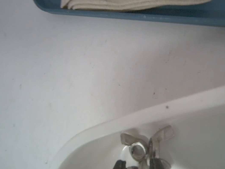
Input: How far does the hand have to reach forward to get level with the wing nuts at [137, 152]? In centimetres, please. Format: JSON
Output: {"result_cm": 1.9}
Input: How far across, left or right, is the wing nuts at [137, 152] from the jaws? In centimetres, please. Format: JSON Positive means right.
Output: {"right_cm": 0.7}
